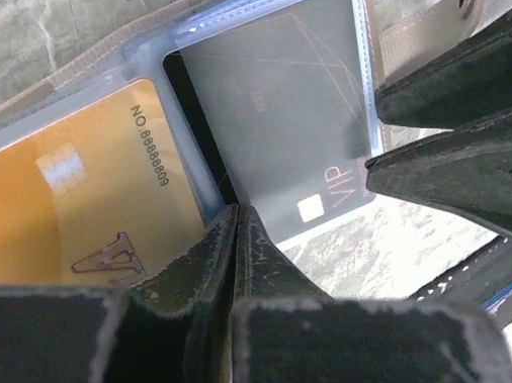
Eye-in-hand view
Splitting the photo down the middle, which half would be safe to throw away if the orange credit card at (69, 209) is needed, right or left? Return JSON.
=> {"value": "right"}
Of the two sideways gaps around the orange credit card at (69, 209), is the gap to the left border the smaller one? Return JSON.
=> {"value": "yes"}
